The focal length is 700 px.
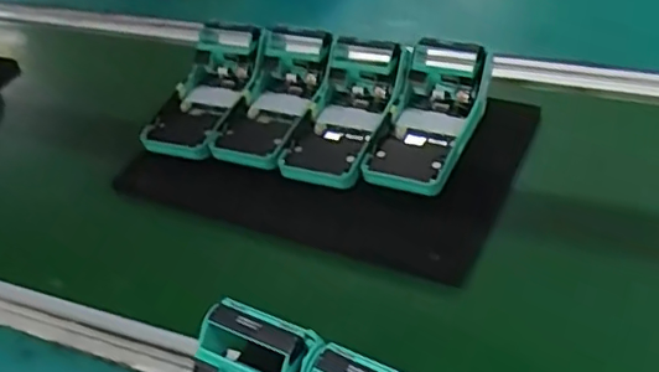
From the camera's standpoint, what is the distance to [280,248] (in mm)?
1020

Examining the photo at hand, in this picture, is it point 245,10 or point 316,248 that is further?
point 245,10

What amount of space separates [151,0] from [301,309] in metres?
0.541

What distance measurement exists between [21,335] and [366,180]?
12.24 inches

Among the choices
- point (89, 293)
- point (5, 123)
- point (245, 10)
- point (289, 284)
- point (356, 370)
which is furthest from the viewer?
point (245, 10)

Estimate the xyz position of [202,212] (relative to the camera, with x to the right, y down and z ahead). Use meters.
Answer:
(-0.163, 0.034, 0.903)

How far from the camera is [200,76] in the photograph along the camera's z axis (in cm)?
78.1

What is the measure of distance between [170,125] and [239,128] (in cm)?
7.5

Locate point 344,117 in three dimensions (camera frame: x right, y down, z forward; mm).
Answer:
(16, -70, 713)

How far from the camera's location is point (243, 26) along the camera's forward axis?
0.798 metres

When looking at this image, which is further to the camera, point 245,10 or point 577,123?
point 245,10

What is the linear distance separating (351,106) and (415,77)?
0.255 feet

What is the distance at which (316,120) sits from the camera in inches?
27.56

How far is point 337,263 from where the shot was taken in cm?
104.1

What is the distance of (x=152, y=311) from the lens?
2.937 ft

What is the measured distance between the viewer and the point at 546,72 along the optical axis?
0.723m

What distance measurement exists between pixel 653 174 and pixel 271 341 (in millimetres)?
407

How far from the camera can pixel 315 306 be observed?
106.1 cm

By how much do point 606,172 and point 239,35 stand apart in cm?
42.3

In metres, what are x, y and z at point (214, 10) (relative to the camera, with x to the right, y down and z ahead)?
(-0.190, -0.291, 1.166)

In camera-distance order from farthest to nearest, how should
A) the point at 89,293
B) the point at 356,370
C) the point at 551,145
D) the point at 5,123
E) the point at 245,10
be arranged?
the point at 245,10 > the point at 5,123 > the point at 89,293 > the point at 551,145 > the point at 356,370

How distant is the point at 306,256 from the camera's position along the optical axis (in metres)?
1.047
